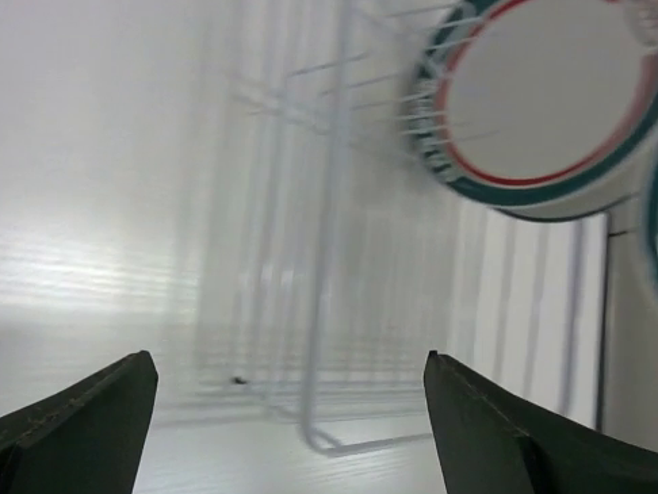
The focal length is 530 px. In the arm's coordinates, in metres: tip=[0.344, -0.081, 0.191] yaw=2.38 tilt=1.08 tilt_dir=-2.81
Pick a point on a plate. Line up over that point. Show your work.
Plate: at (539, 95)
Where the gripper would land: (73, 341)
Offset right in the picture ≈ 0.334 m
Offset up in the picture ≈ 0.194 m
Picture right, in the arm's axes = (cos(yaw), sin(yaw)) = (cos(2.38), sin(2.38)) = (-0.724, 0.690)
Picture up, in the arm's axes = (-sin(yaw), cos(yaw)) = (-0.690, -0.724)
Move = offset right × picture right + offset up × picture up = 0.334 × (-0.724, 0.690) + 0.194 × (-0.690, -0.724) = (-0.376, 0.090) m
New position = tip + move = (0.344, -0.081) + (-0.376, 0.090) = (-0.032, 0.009) m
Distance to move = √((-0.376)² + 0.090²) = 0.387 m
Already lined up (within 0.02 m)? 0.387 ≥ 0.02, so no
